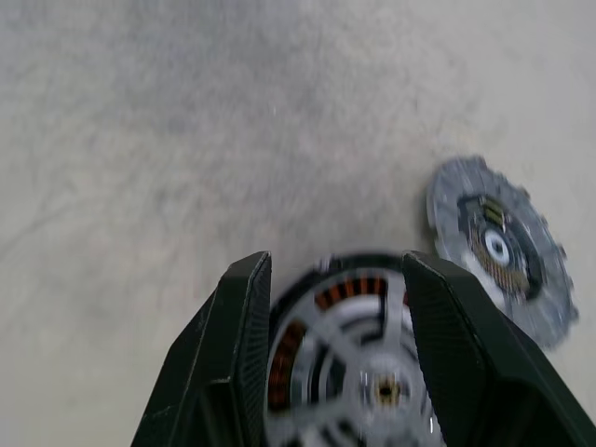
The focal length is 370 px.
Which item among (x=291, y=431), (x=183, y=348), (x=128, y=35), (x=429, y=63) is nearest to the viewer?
(x=183, y=348)

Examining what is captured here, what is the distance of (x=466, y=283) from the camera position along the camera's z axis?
0.253 ft

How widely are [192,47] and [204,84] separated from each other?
0.062ft

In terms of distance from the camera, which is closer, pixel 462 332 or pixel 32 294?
pixel 462 332

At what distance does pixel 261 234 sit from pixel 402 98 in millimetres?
111

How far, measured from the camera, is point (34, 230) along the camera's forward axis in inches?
4.62

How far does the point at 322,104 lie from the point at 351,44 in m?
0.047

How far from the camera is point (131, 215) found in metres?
0.127

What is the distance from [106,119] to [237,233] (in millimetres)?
64

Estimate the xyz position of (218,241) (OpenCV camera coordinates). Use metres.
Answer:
(-0.027, 0.006, 0.134)

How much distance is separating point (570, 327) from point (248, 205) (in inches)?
6.19

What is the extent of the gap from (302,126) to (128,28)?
82 millimetres

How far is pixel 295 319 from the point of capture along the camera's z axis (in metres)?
0.118

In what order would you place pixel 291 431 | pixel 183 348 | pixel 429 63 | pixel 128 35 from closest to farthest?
pixel 183 348
pixel 291 431
pixel 128 35
pixel 429 63

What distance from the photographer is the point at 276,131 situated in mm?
157

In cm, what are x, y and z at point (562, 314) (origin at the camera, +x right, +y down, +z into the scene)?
(12.1, 4.0, 16.2)

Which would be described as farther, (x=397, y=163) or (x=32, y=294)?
(x=397, y=163)

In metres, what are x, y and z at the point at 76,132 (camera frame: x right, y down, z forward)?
(-0.077, -0.033, 0.130)

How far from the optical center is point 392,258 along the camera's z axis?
13.5 centimetres

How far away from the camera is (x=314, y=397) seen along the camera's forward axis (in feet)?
0.370

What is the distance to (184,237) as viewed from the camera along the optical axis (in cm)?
13.1

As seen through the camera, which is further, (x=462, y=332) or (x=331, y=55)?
(x=331, y=55)

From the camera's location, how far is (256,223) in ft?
0.463
